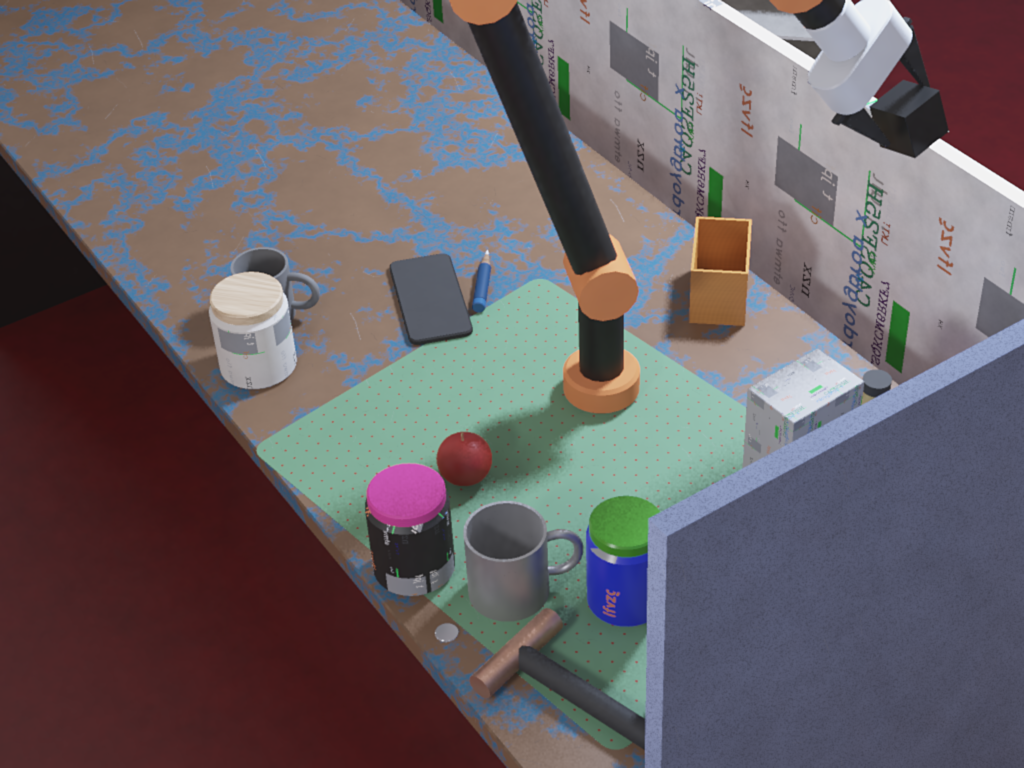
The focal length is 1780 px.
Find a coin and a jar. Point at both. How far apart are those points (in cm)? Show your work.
Coin: at (446, 632), depth ≈ 177.8 cm
Jar: at (619, 560), depth ≈ 171.0 cm
Offset across the image ≈ 18.6 cm
Depth offset = 177.8 - 171.0 = 6.8 cm
Straight-line distance = √(offset across the image² + depth offset²) = √(18.6² + 6.8²) = 19.8 cm
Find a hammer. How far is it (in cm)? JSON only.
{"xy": [554, 677], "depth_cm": 170.2}
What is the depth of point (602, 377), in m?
1.995
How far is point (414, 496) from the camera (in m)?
1.761
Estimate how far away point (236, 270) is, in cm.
213.7
